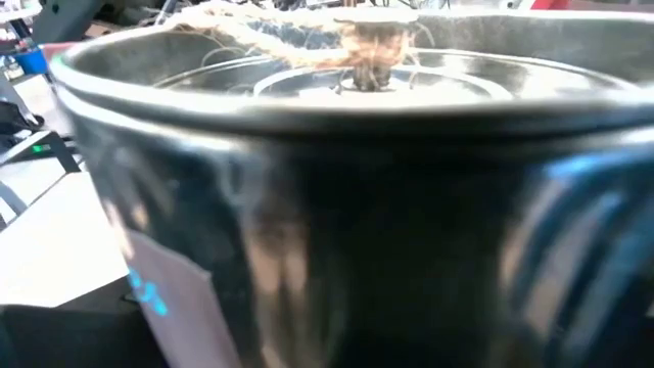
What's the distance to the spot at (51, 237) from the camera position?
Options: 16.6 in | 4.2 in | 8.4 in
16.6 in
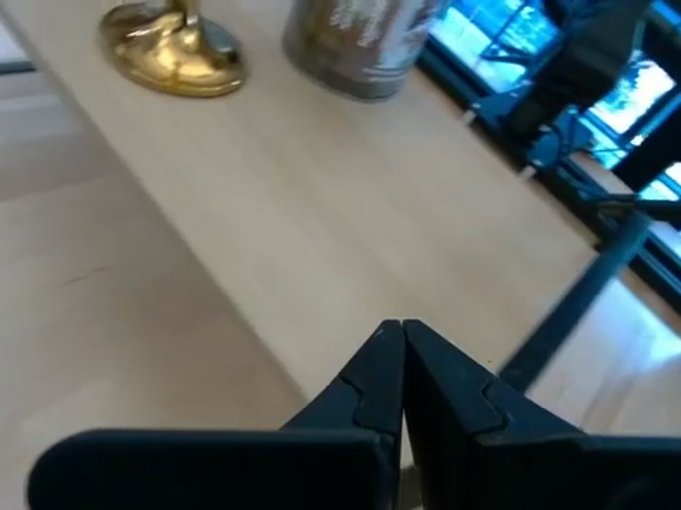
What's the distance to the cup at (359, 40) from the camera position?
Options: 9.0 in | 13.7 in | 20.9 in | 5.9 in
9.0 in
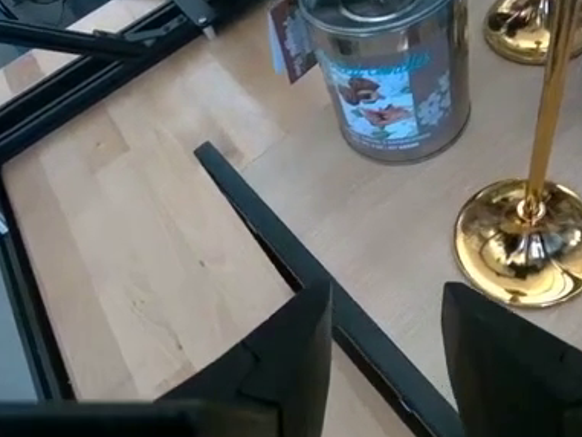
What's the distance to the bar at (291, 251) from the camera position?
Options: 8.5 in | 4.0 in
8.5 in
